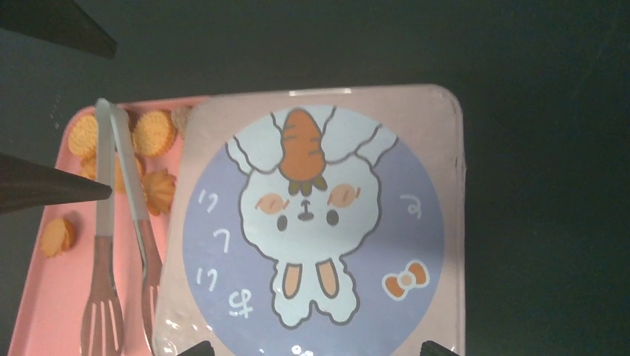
(1) Which is at less depth: the spot at pixel (284,36) or the spot at pixel (501,320)?
Solution: the spot at pixel (501,320)
(2) What's the depth to the spot at pixel (195,165)?
Solution: 22.1cm
(3) depth from camera for the spot at pixel (101,340)
Solution: 26.4cm
(4) Does the spot at pixel (320,314) lie farther from the camera than the spot at pixel (40,191)? (Y/N)
Solution: Y
(5) Report the depth value at the spot at pixel (109,79).
Solution: 37.1cm
(6) What distance separates the spot at pixel (109,79) from the spot at pixel (195,165)?
Solution: 24.1cm
